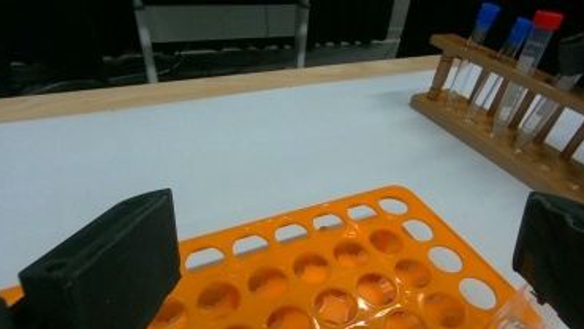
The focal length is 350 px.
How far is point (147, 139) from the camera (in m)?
0.312
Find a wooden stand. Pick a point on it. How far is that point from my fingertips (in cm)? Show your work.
Where the fingertips would meet: at (342, 213), depth ≈ 11.4 cm
Wooden stand: at (546, 170), depth ≈ 32.7 cm
Ahead = object depth - fingertip depth = 32.7 - 11.4 = 21.3 cm
Right of the fingertips ≈ 21.4 cm
Down from the fingertips ≈ -2.7 cm
Total distance = √(ahead² + right² + down²) = √(21.3² + 21.4² + (-2.7)²) = 30.3 cm
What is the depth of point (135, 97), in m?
0.409
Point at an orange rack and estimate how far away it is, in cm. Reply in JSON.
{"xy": [337, 290], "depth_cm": 15.8}
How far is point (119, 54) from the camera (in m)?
1.873
